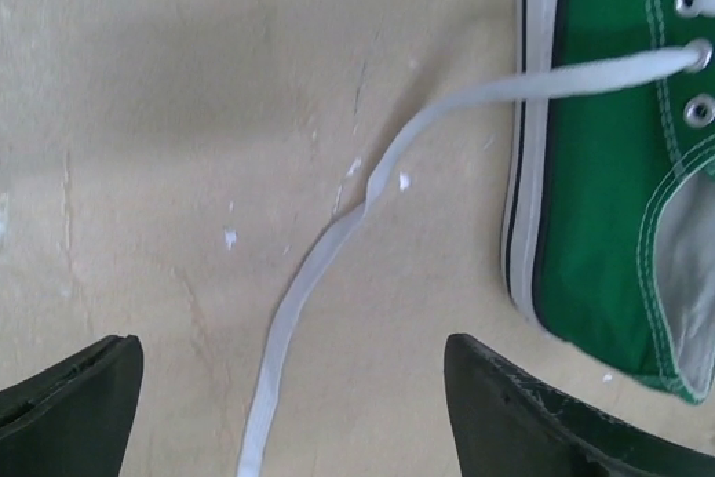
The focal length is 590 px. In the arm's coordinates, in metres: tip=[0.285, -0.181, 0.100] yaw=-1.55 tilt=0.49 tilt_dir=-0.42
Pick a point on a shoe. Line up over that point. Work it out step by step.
Shoe: at (667, 21)
Where the gripper would land: (249, 229)
Gap right in the picture ≈ 0.130 m
Gap up in the picture ≈ 0.075 m
Picture right, in the arm's axes = (cos(yaw), sin(yaw)) = (cos(-1.55), sin(-1.55)) = (0.021, -1.000)
Picture up, in the arm's axes = (-sin(yaw), cos(yaw)) = (1.000, 0.021)
Move = gap right * picture right + gap up * picture up = 0.130 * (0.021, -1.000) + 0.075 * (1.000, 0.021) = (0.078, -0.128) m
Goal = tip + move = (0.285, -0.181) + (0.078, -0.128) = (0.363, -0.309) m
Length of the move = sqrt(0.078^2 + (-0.128)^2) = 0.150 m
Lined up before the move (within 0.02 m)? 0.150 >= 0.02, so no
